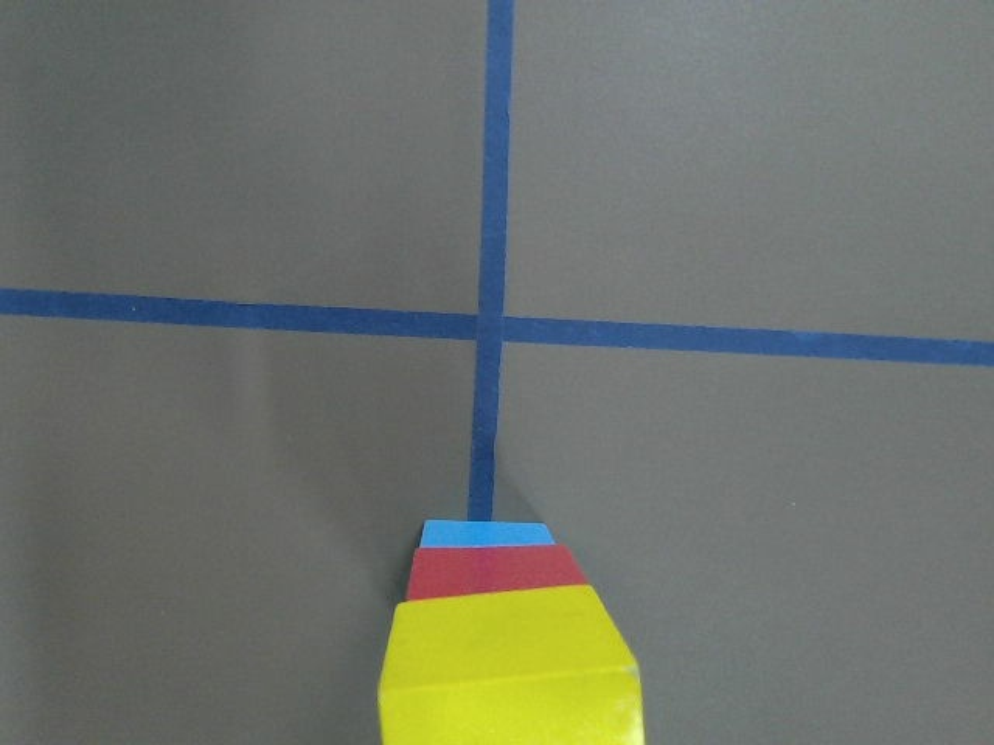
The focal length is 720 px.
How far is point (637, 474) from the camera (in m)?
0.290
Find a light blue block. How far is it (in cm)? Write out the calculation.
Pixel: (443, 534)
Opposite edges: (423, 533), (550, 533)
Size in the image = 550 − 423 = 127 px
Physical size ≈ 4.9 cm
Depth = focal length × physical size ÷ size in the image = 720 × 4.9 ÷ 127 = 27.8 cm
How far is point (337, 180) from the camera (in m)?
0.281
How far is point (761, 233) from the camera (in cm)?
28.9
